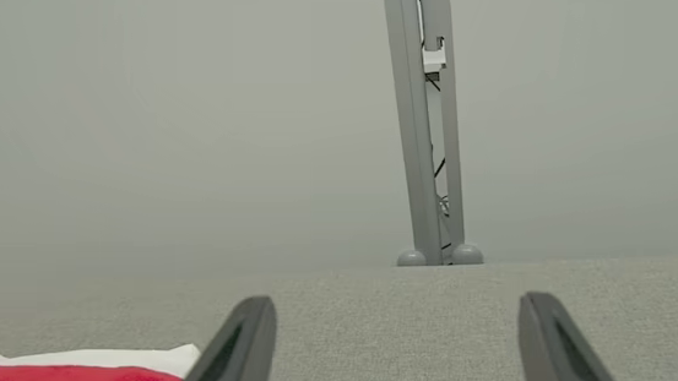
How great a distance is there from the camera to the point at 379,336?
15.01 inches

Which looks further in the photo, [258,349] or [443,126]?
[443,126]

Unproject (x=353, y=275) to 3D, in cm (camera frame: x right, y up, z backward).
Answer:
(1.1, -7.0, -49.5)

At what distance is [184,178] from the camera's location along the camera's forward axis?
813 millimetres

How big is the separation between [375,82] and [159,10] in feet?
0.85

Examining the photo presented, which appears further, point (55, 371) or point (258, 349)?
point (55, 371)

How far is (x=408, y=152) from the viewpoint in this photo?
0.74 meters

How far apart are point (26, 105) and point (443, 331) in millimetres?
673

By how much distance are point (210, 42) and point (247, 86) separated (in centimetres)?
6.3

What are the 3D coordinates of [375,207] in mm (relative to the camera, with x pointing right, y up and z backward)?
(46, -22, -775)

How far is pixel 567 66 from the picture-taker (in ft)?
2.20

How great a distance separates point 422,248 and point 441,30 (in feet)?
0.89

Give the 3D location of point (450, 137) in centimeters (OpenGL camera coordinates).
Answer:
(13.3, 6.3, -72.9)

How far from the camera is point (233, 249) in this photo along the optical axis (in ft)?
2.75

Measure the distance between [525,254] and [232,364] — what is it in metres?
0.72

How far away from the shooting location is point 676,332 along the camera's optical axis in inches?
13.51

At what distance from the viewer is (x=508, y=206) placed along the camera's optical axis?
745 millimetres

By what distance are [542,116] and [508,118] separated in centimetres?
3.9

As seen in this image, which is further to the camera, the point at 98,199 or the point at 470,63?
the point at 98,199

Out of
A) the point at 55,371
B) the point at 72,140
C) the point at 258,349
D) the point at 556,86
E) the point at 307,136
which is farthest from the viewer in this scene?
the point at 72,140

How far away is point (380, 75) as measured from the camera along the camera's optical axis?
0.71m

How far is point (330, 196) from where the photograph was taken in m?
0.78

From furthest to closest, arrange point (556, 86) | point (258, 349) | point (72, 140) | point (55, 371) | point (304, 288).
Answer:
point (72, 140), point (556, 86), point (304, 288), point (55, 371), point (258, 349)
